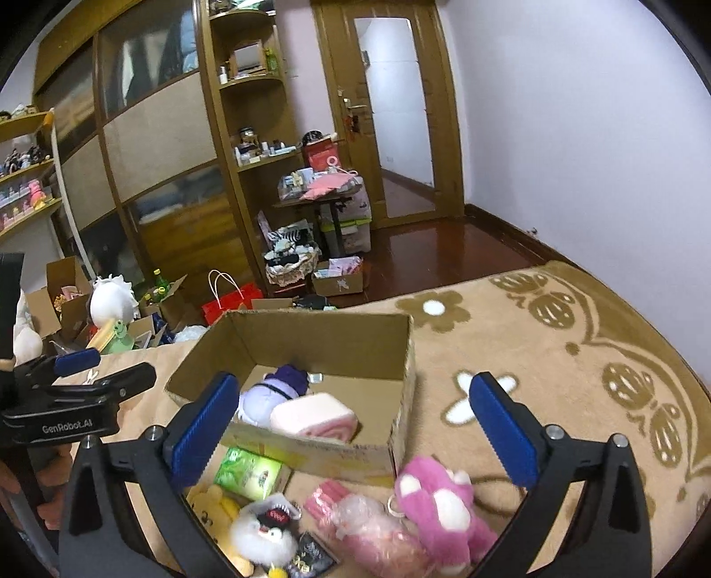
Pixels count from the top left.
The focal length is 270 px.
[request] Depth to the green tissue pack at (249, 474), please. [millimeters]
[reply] Approximately 220 mm.
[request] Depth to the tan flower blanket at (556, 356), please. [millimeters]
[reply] Approximately 280 mm.
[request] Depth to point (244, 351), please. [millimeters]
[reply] Approximately 361 mm.
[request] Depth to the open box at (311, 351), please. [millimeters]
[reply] Approximately 330 mm.
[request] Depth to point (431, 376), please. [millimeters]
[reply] Approximately 319 mm.
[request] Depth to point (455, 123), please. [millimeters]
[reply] Approximately 1623 mm.
